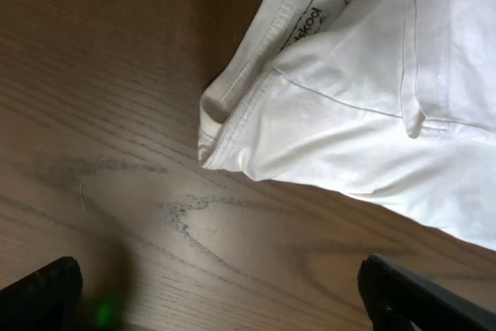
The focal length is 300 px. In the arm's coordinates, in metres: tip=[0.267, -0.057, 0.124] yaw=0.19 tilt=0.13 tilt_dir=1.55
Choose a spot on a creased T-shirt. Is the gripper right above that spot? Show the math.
Creased T-shirt: at (356, 104)
Going straight down, the gripper lands at: (215, 159)
Error right in the image ≈ 0.090 m
Error up in the image ≈ 0.040 m
Image right, in the arm's axes = (cos(yaw), sin(yaw)) = (cos(0.19), sin(0.19)) = (0.982, 0.189)
Image up, in the arm's axes = (-sin(yaw), cos(yaw)) = (-0.189, 0.982)
Move = error right × image right + error up × image up = 0.090 × (0.982, 0.189) + 0.040 × (-0.189, 0.982) = (0.081, 0.056) m
Target = tip + move = (0.267, -0.057) + (0.081, 0.056) = (0.348, -0.001) m
Length of the move = √(0.081² + 0.056²) = 0.098 m
Lined up (within 0.02 m)? 0.098 ≥ 0.02, so no
